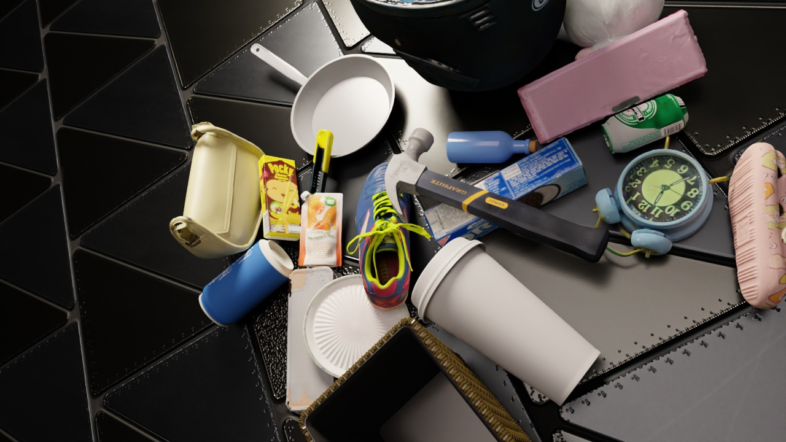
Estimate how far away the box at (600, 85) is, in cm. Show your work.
Edge pixels: (527, 117), (697, 40)
Physical size ≈ 25.7 cm
Size in the image = √((697 - 527)² + (117 - 40)²) = 187 px
Focal length ≈ 560 px
Depth = focal length × physical size / size in the image = 560 × 25.7 / 187 = 77.0 cm
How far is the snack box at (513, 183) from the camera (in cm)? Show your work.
Edge pixels: (431, 232), (580, 158)
Physical size ≈ 23.7 cm
Size in the image = √((580 - 431)² + (232 - 158)²) = 166 px
Depth = focal length × physical size / size in the image = 560 × 23.7 / 166 = 80.0 cm
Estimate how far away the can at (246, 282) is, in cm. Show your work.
Edge pixels: (206, 316), (284, 250)
Physical size ≈ 16.6 cm
Size in the image = √((284 - 206)² + (316 - 250)²) = 102 px
Depth = focal length × physical size / size in the image = 560 × 16.6 / 102 = 91.1 cm
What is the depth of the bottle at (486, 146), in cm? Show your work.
Edge pixels: (446, 146), (536, 146)
Physical size ≈ 13.5 cm
Size in the image = 536 - 446 = 90 px
Depth = focal length × physical size / size in the image = 560 × 13.5 / 90 = 84.0 cm
